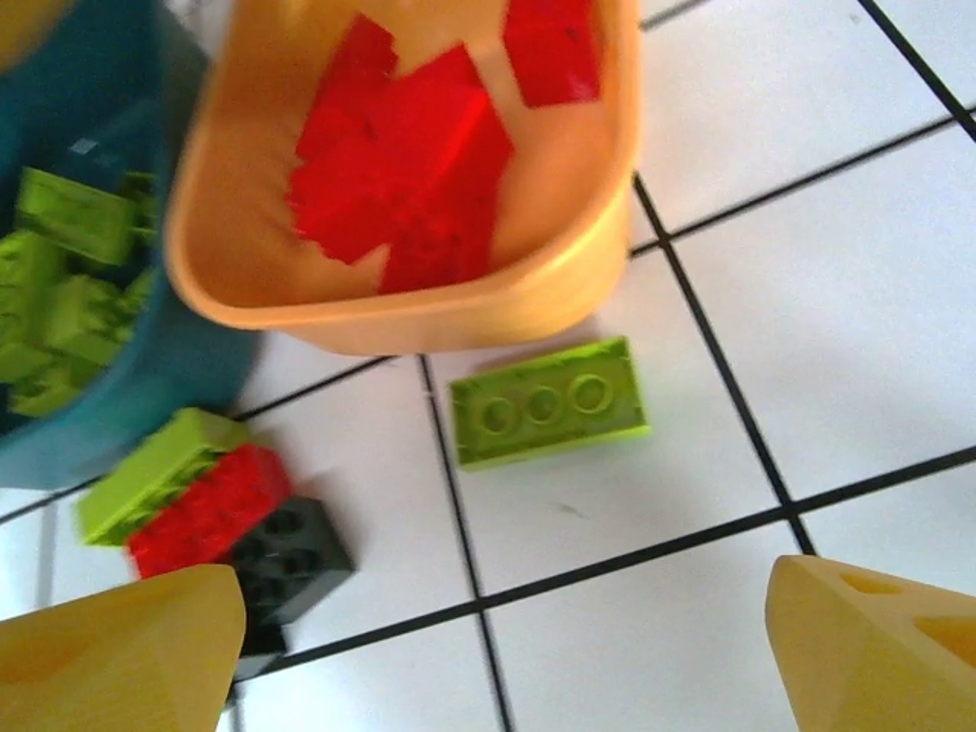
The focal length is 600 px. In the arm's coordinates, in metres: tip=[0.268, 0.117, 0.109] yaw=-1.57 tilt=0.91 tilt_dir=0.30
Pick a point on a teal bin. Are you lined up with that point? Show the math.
Teal bin: at (110, 83)
Spot straight below the gripper: (620, 606)
Gap right in the picture: about -0.251 m
Gap up in the picture: about 0.277 m
Picture right, in the arm's axes = (cos(yaw), sin(yaw)) = (cos(-1.57), sin(-1.57)) = (0.001, -1.000)
Picture up, in the arm's axes = (-sin(yaw), cos(yaw)) = (1.000, 0.001)
Move = gap right * picture right + gap up * picture up = -0.251 * (0.001, -1.000) + 0.277 * (1.000, 0.001) = (0.277, 0.251) m
Goal = tip + move = (0.268, 0.117) + (0.277, 0.251) = (0.545, 0.368) m
Length of the move = sqrt(0.277^2 + 0.251^2) = 0.374 m
Lined up (within 0.02 m)? 0.374 >= 0.02, so no
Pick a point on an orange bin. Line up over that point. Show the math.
Orange bin: at (241, 270)
Spot straight below the gripper: (620, 606)
Gap right in the picture: about -0.125 m
Gap up in the picture: about 0.121 m
Picture right, in the arm's axes = (cos(yaw), sin(yaw)) = (cos(-1.57), sin(-1.57)) = (0.001, -1.000)
Picture up, in the arm's axes = (-sin(yaw), cos(yaw)) = (1.000, 0.001)
Move = gap right * picture right + gap up * picture up = -0.125 * (0.001, -1.000) + 0.121 * (1.000, 0.001) = (0.121, 0.125) m
Goal = tip + move = (0.268, 0.117) + (0.121, 0.125) = (0.389, 0.242) m
Length of the move = sqrt(0.121^2 + 0.125^2) = 0.174 m
Lined up to begin with (within 0.02 m)? 0.174 >= 0.02, so no
